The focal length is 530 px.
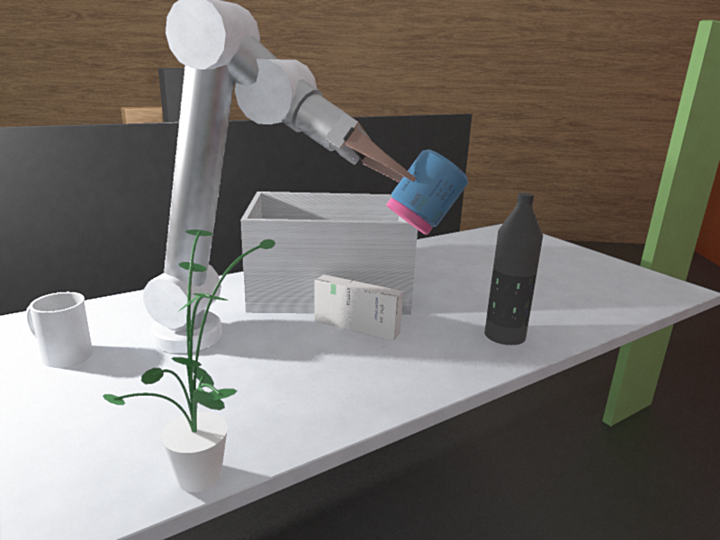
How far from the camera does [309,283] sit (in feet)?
3.909

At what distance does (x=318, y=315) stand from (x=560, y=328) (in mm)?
542

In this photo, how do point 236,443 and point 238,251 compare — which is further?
point 238,251

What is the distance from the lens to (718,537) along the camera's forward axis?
171.7 centimetres

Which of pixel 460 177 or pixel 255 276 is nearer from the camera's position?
pixel 460 177

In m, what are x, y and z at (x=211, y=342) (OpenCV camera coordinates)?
(-0.296, 0.145, 1.062)

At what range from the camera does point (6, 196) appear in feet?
4.322

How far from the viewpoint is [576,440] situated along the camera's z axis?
2.142 m

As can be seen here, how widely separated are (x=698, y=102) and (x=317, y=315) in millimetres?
1517

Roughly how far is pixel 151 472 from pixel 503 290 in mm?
714

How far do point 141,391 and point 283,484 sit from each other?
0.328 m

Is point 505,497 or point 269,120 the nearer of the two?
point 269,120

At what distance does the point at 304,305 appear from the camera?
1211 millimetres

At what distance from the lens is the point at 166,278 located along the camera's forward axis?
99.4 centimetres

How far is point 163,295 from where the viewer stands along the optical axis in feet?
3.294

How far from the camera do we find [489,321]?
112.7cm

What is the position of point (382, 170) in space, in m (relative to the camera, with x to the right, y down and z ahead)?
(0.039, -0.170, 0.910)
